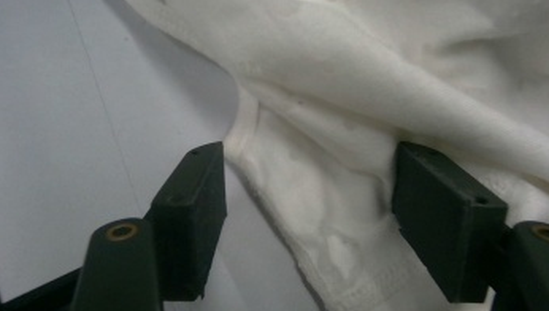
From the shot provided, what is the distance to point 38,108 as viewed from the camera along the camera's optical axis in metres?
0.124

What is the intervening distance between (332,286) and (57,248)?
0.268 feet

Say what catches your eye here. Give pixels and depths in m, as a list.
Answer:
- cloth (387, 78): 0.080 m

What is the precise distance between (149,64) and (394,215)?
0.343ft

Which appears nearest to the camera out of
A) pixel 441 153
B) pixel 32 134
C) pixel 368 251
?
pixel 441 153

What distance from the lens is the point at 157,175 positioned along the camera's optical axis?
11.4cm

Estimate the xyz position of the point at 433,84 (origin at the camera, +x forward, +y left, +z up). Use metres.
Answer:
(0.080, -0.037, 0.017)

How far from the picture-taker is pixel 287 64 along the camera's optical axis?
0.085m

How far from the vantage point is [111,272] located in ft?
0.192

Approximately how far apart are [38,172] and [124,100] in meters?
0.036

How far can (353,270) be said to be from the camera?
0.324 feet

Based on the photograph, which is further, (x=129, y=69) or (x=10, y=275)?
(x=129, y=69)

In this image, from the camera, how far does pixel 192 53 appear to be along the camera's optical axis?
0.137 meters

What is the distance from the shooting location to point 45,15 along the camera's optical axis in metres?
0.144

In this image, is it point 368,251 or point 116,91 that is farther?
point 116,91

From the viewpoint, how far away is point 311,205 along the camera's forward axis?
107 millimetres

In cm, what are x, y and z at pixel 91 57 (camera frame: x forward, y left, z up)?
(13.5, 7.2, 3.8)

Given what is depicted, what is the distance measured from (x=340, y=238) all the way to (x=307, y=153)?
0.027m
